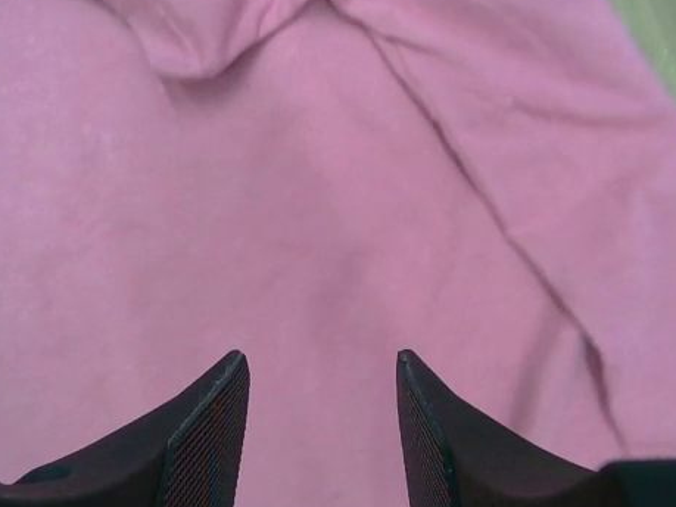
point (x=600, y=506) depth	0.038 m
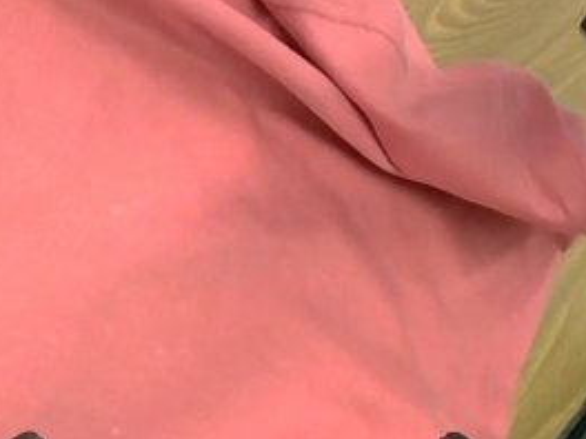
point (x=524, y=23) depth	0.485 m
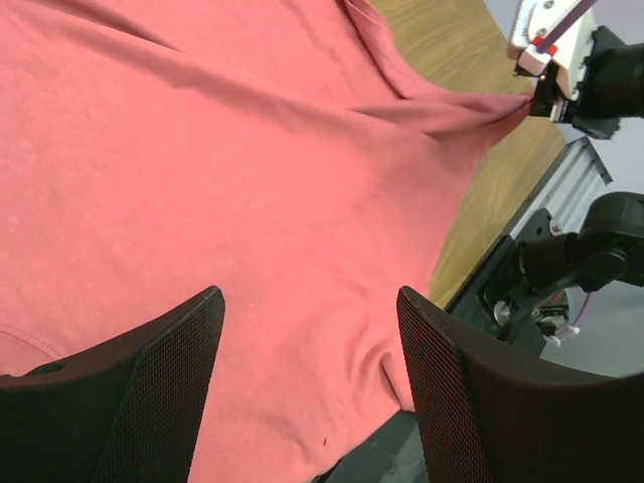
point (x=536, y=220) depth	0.521 m
